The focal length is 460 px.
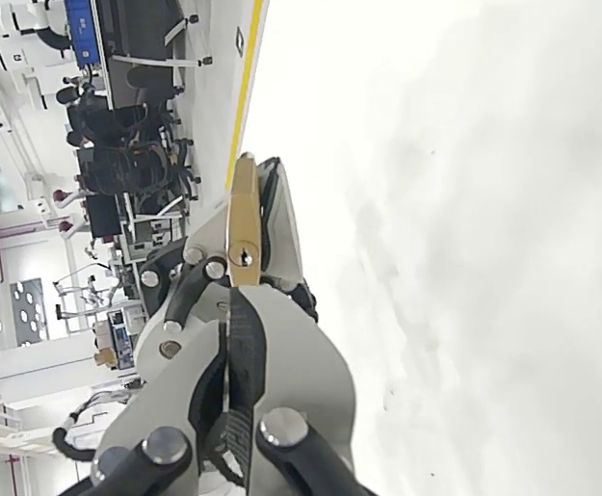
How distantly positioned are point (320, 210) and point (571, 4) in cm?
24.5

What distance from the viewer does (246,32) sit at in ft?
7.91

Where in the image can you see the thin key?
(227, 372)

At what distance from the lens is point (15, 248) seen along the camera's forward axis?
586.6 centimetres

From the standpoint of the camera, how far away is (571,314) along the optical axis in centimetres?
21.8

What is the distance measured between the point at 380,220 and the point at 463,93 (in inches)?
4.15

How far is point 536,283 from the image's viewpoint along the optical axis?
232 mm

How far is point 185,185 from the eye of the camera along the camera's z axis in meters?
4.49

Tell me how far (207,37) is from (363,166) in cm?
300.4

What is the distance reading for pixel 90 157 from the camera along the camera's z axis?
4.15 m

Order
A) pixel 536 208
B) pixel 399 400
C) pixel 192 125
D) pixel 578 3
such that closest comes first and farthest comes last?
1. pixel 578 3
2. pixel 536 208
3. pixel 399 400
4. pixel 192 125

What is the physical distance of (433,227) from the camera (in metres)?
0.29

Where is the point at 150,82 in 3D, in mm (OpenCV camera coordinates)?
(-1115, -1273, 3538)

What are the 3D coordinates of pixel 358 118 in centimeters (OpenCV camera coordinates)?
(3.8, -8.6, 34.0)

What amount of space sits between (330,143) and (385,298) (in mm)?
124

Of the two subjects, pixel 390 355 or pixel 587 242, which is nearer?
pixel 587 242

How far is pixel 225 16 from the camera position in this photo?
2616 mm

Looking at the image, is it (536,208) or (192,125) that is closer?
(536,208)
